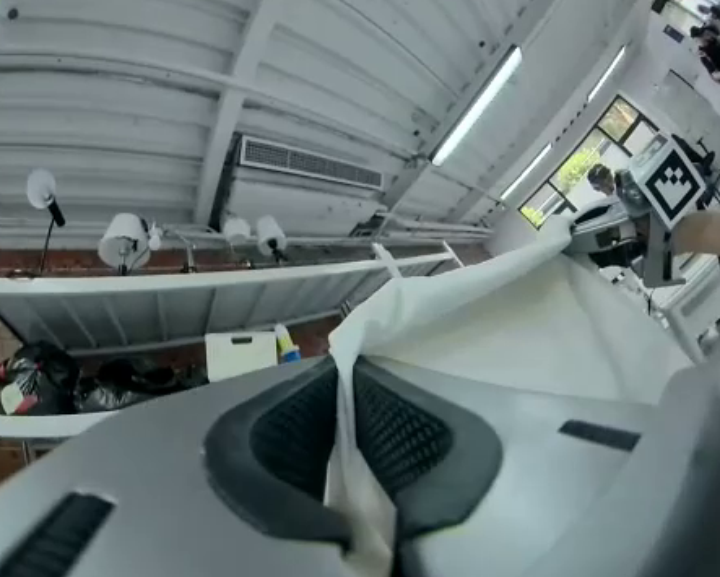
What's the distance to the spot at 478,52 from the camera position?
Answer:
1.40m
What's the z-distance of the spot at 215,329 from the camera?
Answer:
1.19m
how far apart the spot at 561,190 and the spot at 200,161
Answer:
5.78m
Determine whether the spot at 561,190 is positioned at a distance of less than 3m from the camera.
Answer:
no
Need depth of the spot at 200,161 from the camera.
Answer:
1.27m
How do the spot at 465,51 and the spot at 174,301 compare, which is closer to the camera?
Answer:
the spot at 174,301
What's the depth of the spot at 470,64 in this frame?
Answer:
1.48m
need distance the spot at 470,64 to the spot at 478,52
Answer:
0.13m
